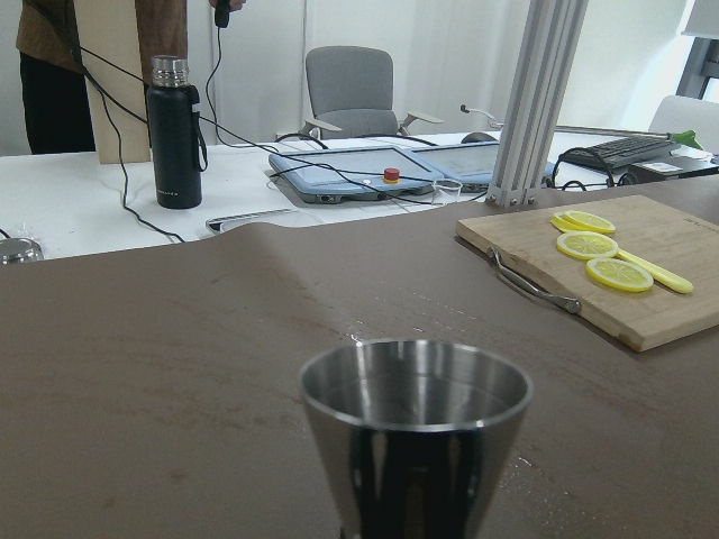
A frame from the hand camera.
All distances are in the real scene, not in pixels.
From the point at (x=498, y=373) to the point at (x=566, y=403) it is 20 centimeters.
Out of the point at (x=517, y=356) and the point at (x=613, y=469), closest to the camera is the point at (x=613, y=469).
The straight-line distance between the point at (x=613, y=469) and the point at (x=517, y=356) is 11 centimeters.
The Euclidean distance from the point at (x=160, y=138) to the point at (x=642, y=330) measures 70 centimeters.
